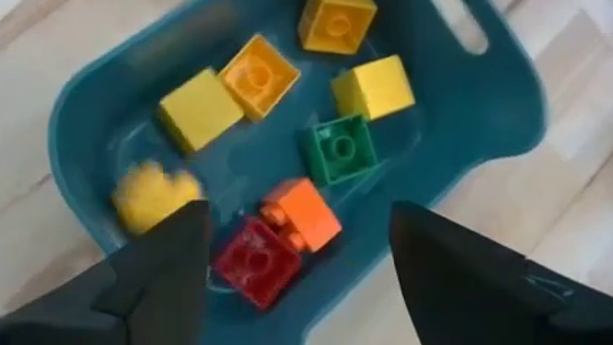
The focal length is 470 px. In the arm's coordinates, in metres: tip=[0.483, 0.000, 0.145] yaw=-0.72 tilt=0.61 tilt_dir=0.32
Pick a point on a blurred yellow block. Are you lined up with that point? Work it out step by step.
Blurred yellow block: at (147, 194)
Spot straight below the gripper: (186, 218)
Error right in the image: about -0.024 m
Error up in the image: about 0.011 m
Image right, in the arm's axes = (cos(yaw), sin(yaw)) = (cos(-0.72), sin(-0.72)) = (0.752, -0.659)
Image up, in the arm's axes = (-sin(yaw), cos(yaw)) = (0.659, 0.752)
Move = error right * image right + error up * image up = -0.024 * (0.752, -0.659) + 0.011 * (0.659, 0.752) = (-0.011, 0.024) m
New position = tip + move = (0.483, 0.000) + (-0.011, 0.024) = (0.472, 0.024) m
Distance to move = sqrt((-0.011)^2 + 0.024^2) = 0.026 m
Lined up (within 0.02 m)? 0.026 >= 0.02, so no
